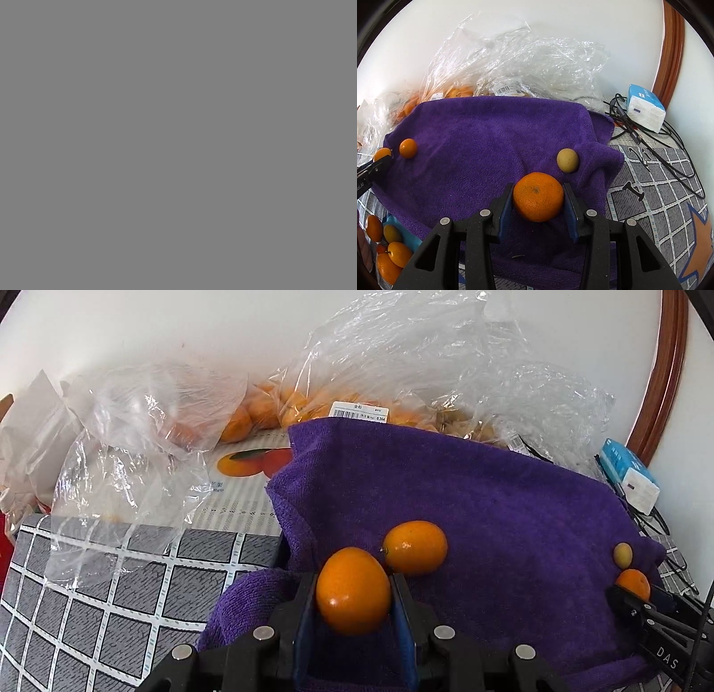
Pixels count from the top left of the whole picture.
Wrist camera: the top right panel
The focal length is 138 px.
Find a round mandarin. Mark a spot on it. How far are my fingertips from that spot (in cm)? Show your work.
Where the fingertips would meet: at (538, 189), depth ≈ 12.9 cm
Round mandarin: at (538, 196), depth ≈ 9.4 cm
Forward = object depth - fingertip depth = 9.4 - 12.9 = -3.5 cm
Right of the fingertips ≈ -0.1 cm
Down from the fingertips ≈ -0.5 cm
Distance = √(forward² + right² + down²) = √((-3.5)² + (-0.1)² + (-0.5)²) = 3.5 cm
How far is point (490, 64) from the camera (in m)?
0.249
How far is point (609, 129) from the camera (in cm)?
18.7
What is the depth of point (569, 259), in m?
0.083
